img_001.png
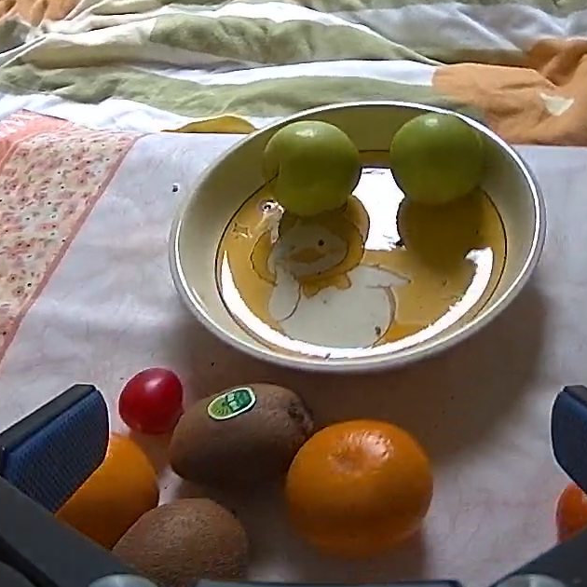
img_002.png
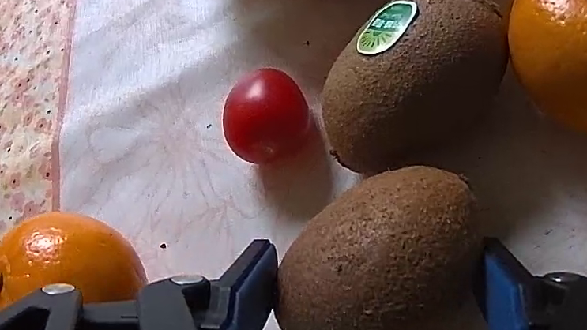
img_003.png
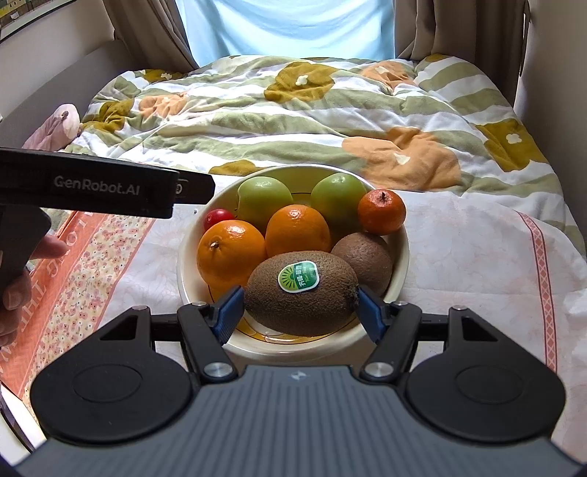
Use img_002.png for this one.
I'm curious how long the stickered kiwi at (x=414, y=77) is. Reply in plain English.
It measures roughly 0.064 m.
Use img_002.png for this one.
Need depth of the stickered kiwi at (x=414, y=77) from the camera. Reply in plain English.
It's 0.163 m away.
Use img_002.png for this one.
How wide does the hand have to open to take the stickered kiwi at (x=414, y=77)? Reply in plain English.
About 0.044 m, judging by the image.
